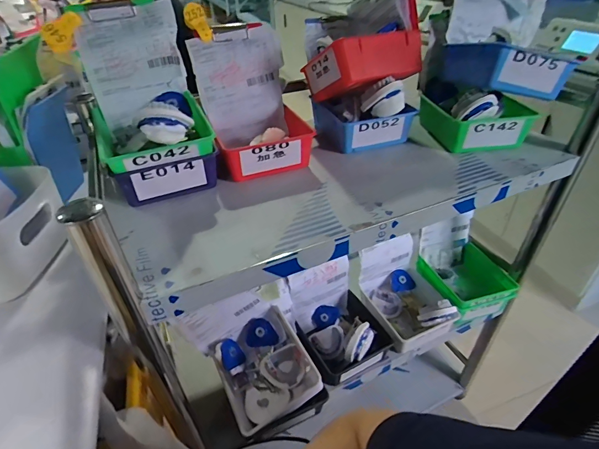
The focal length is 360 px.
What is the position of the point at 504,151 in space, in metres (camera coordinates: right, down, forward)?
(0.360, -0.127, 0.632)

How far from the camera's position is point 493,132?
0.625 m

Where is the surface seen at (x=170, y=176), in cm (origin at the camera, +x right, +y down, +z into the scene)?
(-18.9, -7.1, 52.7)

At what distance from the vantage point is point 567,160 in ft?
2.075

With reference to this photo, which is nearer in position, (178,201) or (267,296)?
(178,201)

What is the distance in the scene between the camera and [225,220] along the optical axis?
505 millimetres

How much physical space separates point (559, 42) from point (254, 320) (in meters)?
1.371

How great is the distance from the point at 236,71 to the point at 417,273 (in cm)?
59.3

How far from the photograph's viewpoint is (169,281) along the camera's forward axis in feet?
1.357

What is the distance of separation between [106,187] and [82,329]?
0.725 ft

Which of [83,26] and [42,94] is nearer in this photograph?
[83,26]

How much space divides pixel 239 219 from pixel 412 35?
43.6cm

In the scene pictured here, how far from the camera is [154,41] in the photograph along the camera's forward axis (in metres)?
0.553

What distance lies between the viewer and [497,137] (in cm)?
63.4

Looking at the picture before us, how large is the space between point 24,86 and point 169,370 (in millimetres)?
497

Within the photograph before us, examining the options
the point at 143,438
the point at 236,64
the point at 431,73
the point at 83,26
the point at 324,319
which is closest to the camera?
the point at 143,438

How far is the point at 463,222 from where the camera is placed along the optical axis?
0.862 m

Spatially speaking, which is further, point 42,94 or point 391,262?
point 391,262

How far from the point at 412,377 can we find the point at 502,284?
48.3cm

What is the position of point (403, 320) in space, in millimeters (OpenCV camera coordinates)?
(234, 216, 807)

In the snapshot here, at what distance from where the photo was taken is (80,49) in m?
0.523

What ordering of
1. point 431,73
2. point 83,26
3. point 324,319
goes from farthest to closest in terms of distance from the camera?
point 324,319, point 431,73, point 83,26

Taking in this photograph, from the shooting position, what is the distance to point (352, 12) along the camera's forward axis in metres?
0.719
